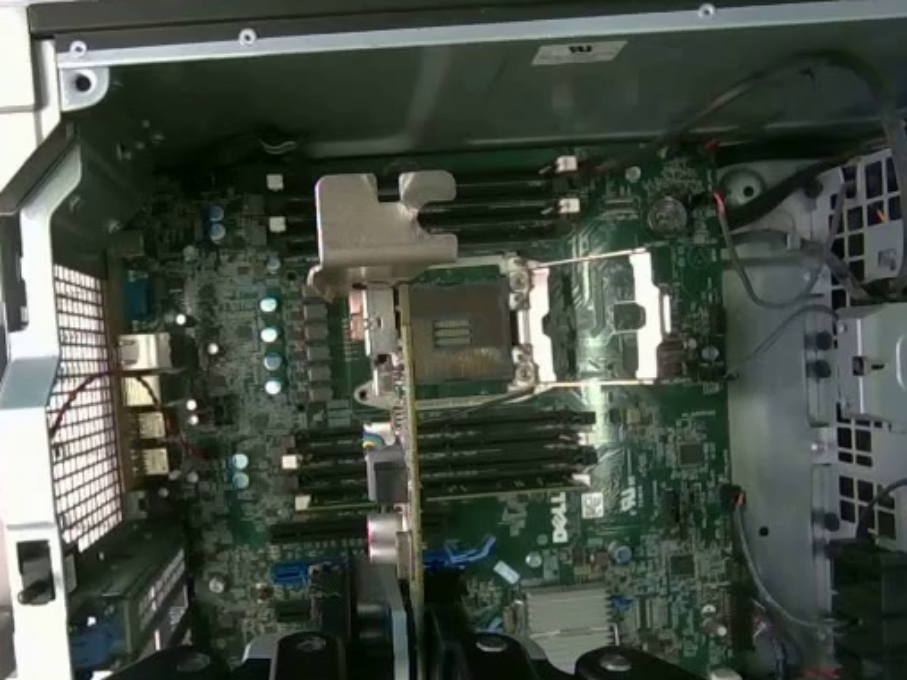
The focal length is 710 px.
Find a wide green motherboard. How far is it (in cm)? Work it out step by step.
Position in the image: (573, 503)
Edges: (144, 433), (725, 406)
Span in the image = √((725 - 144)² + (433 - 406)²) = 582 px
Actual span ≈ 29.6 cm
Distance = focal length × actual span / span in the image = 710 × 29.6 / 582 = 36.1 cm
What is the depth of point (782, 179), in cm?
37.7
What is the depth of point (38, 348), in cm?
22.3
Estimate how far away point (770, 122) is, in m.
0.341
